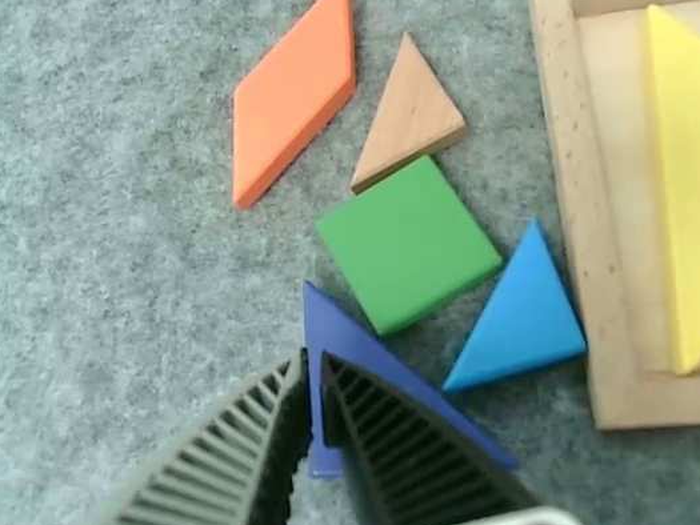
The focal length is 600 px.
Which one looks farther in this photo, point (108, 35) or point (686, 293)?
point (108, 35)

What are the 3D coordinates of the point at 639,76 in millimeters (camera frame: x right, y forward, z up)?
(72, 149, 46)

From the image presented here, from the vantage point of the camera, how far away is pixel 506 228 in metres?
0.158

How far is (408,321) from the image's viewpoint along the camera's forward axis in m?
0.146

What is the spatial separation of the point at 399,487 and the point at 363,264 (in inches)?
2.71

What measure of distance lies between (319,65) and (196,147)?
0.043m

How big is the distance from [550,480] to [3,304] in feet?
0.500

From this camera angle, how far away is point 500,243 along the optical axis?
160 millimetres

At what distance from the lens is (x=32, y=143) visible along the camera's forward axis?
7.34 inches

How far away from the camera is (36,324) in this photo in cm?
17.0

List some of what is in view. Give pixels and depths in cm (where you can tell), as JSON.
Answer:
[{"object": "green square", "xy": [408, 241], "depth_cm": 14.7}, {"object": "tan triangle", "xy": [408, 115], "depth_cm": 16.2}, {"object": "light blue triangle", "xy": [522, 313], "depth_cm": 13.6}, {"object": "orange parallelogram", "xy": [292, 87], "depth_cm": 17.2}, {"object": "dark blue triangle", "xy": [358, 361]}]

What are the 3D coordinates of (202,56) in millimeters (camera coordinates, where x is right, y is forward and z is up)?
(-45, 185, 63)

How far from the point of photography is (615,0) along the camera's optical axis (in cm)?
15.3

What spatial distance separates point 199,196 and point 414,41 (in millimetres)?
76

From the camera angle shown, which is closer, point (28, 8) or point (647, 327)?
point (647, 327)

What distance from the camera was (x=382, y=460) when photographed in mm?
93

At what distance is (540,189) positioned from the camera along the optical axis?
0.524ft
